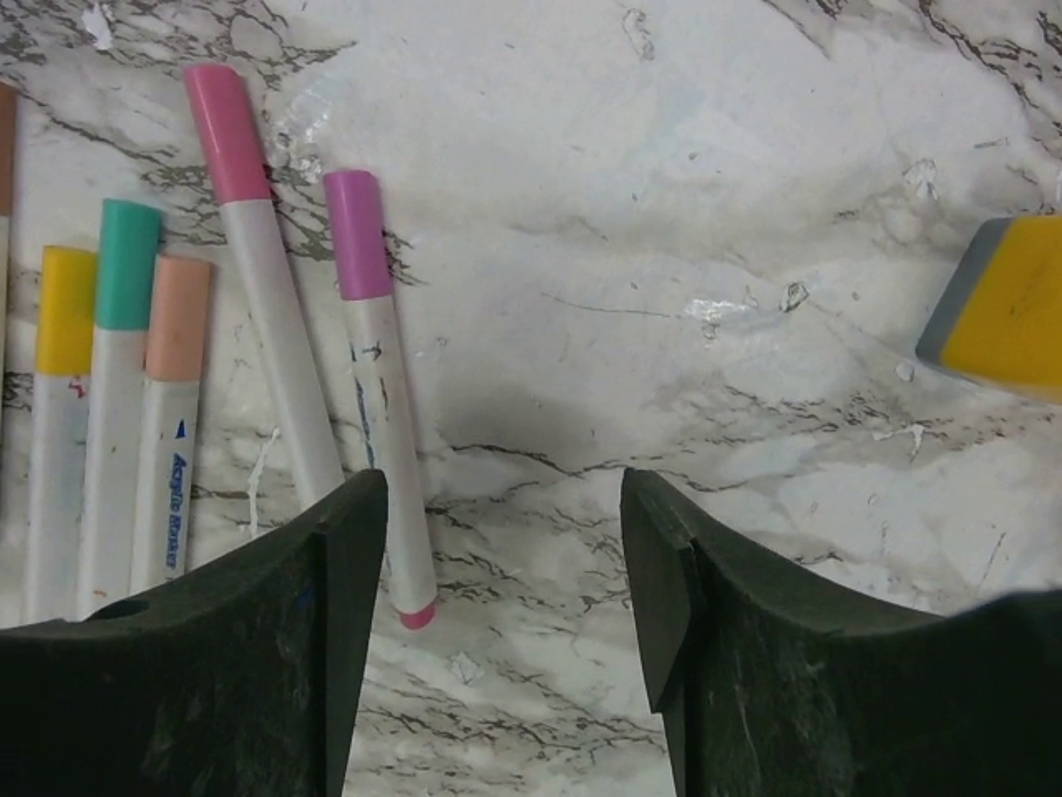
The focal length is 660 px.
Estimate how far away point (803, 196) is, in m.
0.173
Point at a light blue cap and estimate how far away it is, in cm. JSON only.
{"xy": [130, 228], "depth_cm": 15.3}
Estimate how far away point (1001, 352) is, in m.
0.158
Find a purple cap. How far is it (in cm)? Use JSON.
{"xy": [352, 191], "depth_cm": 15.5}
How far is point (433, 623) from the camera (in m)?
0.194
